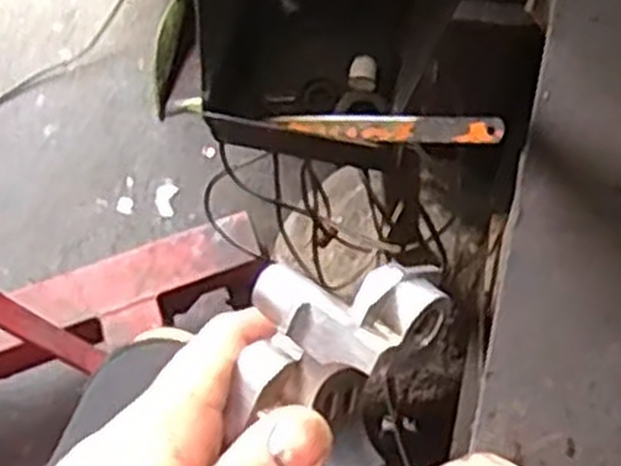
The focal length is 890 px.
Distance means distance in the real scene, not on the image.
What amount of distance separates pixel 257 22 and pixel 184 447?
31.7cm

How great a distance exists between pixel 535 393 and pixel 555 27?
30.6 centimetres

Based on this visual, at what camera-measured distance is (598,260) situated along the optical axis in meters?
0.630

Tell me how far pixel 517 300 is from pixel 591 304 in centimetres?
5.1

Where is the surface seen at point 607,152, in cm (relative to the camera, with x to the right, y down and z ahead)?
(22.4, -6.0, 65.4)

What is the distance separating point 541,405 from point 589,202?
15.2 centimetres

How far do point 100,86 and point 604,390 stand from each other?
4.661ft

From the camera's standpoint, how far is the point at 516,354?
619 mm

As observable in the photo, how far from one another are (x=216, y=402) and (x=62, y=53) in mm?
1810

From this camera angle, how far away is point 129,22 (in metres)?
1.793

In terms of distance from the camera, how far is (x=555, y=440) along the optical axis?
0.594 metres

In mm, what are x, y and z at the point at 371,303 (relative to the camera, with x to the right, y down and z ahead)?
(17, 18, 241)

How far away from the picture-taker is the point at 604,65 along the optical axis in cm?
69.1

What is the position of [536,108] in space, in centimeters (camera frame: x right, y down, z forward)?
(17.5, -9.6, 67.0)

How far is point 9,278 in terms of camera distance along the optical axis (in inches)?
68.08

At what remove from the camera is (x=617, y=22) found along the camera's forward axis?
2.324 ft

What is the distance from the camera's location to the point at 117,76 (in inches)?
70.89

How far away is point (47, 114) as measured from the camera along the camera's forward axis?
6.029 feet
